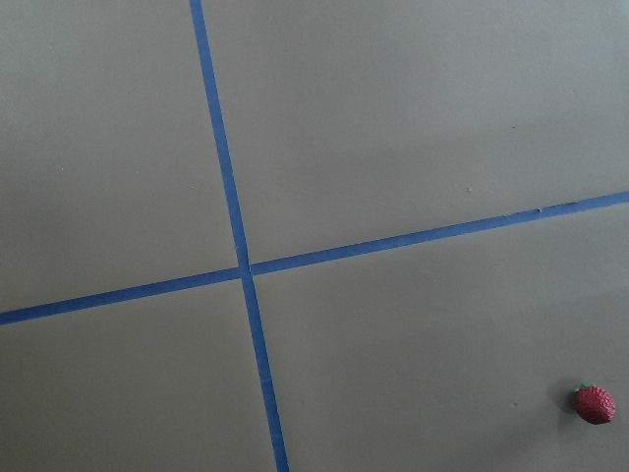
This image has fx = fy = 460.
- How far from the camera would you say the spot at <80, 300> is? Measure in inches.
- 14.8 inches
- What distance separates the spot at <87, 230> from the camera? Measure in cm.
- 37.9 centimeters
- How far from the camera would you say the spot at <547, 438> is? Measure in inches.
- 15.6 inches
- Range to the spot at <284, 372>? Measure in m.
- 0.383 meters
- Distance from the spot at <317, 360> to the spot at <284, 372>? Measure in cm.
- 3.0 centimeters
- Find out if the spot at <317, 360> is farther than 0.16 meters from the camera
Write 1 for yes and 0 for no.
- 1
